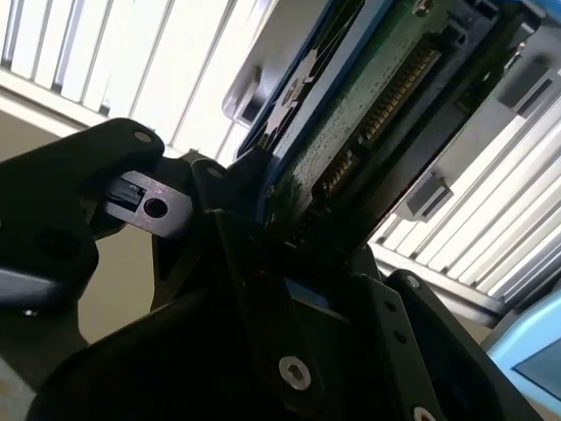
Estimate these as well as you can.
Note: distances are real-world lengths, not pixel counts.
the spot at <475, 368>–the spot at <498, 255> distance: 14.0 inches
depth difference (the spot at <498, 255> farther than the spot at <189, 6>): 4.8 inches
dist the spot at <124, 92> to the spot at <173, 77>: 1.7 inches
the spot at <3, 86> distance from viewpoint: 12.7 inches
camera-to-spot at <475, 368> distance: 3.8 inches
